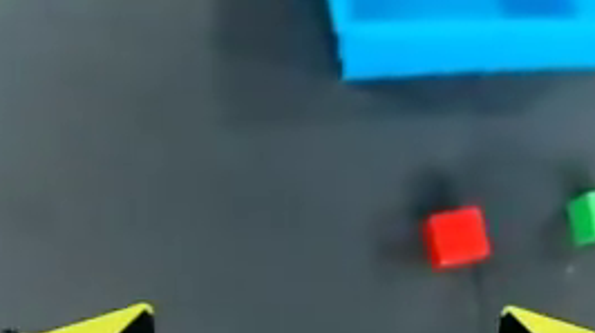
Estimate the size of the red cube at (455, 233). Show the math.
Actual size ≈ 3.6 cm
Opposite edges: (450, 208), (462, 268)
Size in the image = √((462 - 450)² + (268 - 208)²) = 61 px
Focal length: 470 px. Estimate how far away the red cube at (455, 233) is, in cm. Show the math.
Distance = focal length × actual size / size in the image = 470 × 3.6 / 61 = 27.7 cm
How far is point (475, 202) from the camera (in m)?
0.30
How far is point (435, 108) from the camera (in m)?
0.32
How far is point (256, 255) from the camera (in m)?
0.28
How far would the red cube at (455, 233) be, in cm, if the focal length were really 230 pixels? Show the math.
Distance = focal length × actual size / size in the image = 230 × 3.6 / 61 = 13.6 cm
